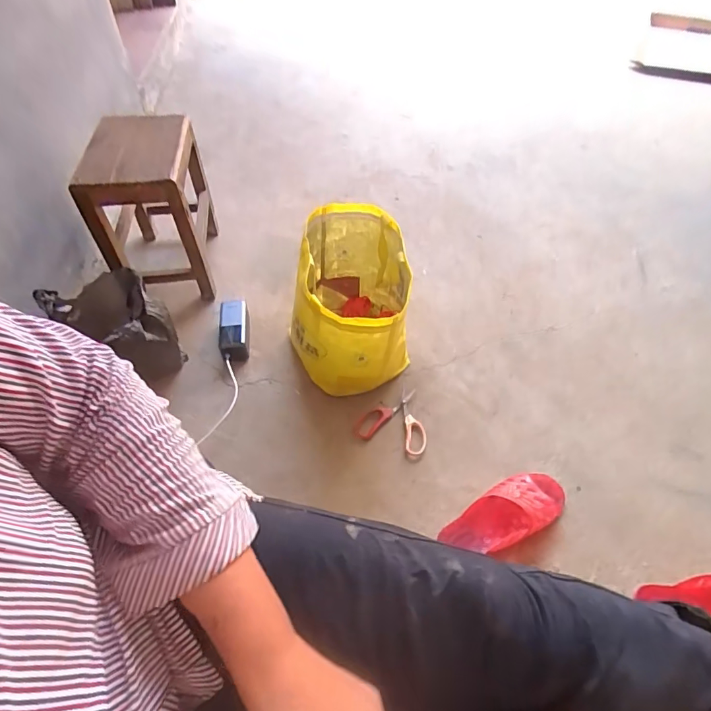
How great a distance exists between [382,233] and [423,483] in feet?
1.532

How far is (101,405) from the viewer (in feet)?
1.014

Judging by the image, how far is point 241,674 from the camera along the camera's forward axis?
28.4 cm

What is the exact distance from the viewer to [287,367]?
0.948 m

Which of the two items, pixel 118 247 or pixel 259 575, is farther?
pixel 118 247

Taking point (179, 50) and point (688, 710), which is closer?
point (688, 710)

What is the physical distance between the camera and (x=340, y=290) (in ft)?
3.368

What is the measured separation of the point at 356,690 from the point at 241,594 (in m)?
0.107

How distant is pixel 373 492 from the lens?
788mm

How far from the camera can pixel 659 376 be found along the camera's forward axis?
3.055 ft

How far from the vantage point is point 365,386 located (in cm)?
86.4

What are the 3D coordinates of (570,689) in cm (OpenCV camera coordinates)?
(19.1, 29.6, 40.3)

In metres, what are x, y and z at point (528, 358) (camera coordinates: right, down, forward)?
(0.370, 0.006, 0.973)

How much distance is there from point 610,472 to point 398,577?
605mm

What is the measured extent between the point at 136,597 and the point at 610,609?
1.441 feet

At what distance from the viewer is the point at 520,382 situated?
0.936m

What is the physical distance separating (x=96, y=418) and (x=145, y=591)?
0.389ft

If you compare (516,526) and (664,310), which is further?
(664,310)

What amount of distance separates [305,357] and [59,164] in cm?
71.0

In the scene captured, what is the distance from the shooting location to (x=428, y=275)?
1.140 m

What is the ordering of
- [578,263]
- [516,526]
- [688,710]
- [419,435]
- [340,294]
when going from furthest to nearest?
[578,263] > [340,294] > [419,435] > [516,526] > [688,710]

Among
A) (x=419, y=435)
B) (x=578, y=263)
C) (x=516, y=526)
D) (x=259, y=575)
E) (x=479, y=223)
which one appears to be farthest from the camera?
(x=479, y=223)

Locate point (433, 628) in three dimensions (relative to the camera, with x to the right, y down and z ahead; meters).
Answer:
(0.064, 0.225, 0.375)
